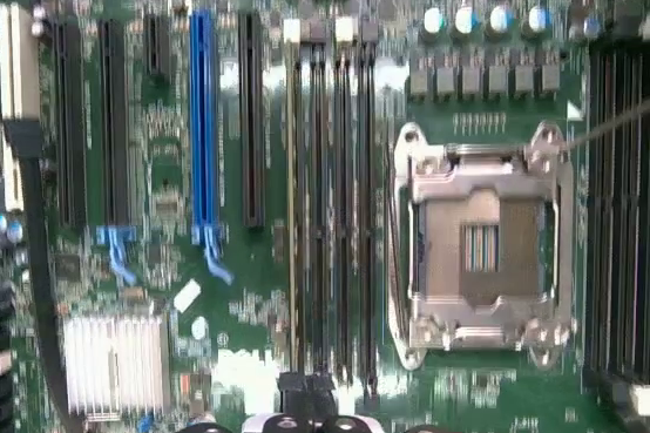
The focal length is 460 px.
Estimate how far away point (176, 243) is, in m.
0.206
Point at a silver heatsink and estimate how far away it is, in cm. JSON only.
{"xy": [114, 353], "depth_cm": 20.1}
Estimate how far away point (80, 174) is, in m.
0.207
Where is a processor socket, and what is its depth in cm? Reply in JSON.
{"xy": [481, 212], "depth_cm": 19.1}
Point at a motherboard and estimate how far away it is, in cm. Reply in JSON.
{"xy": [306, 171], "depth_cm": 19.8}
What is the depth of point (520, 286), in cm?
19.2
